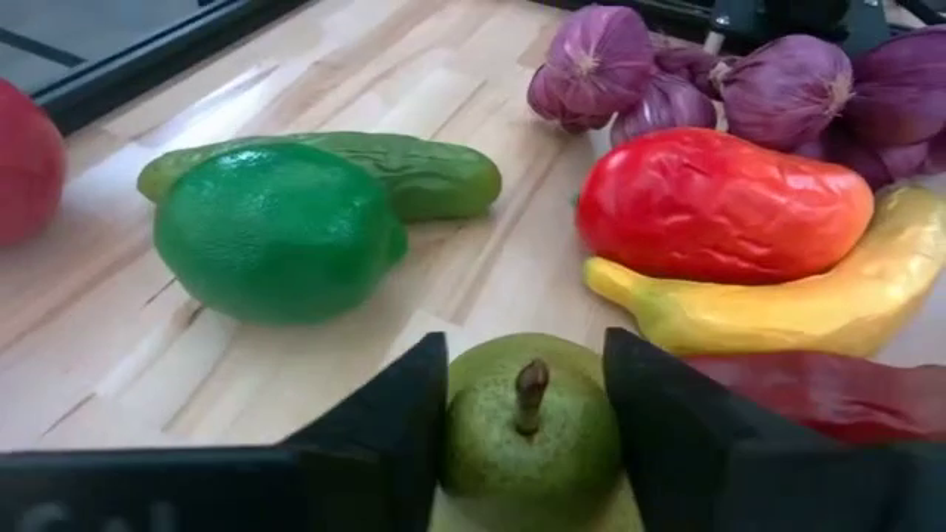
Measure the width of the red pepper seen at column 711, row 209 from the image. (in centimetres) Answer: 6.0 cm
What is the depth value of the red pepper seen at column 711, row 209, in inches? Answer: 7.2 in
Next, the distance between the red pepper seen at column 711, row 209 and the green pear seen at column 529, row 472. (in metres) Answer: 0.141 m
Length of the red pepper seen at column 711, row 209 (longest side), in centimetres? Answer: 11.4 cm
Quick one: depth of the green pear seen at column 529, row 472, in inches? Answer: 3.3 in
